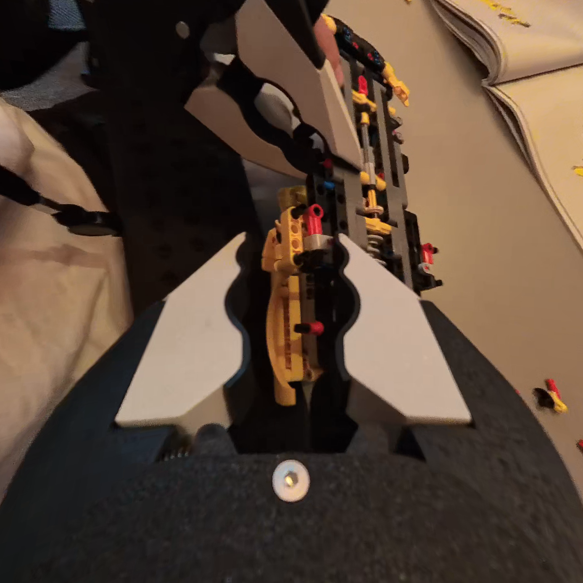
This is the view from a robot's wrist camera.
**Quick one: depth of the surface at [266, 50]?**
13.3 centimeters

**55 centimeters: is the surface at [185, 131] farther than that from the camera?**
no

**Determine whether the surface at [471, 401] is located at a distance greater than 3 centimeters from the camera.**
yes

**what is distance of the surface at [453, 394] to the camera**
6.8 centimeters

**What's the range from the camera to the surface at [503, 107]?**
30.2 centimeters

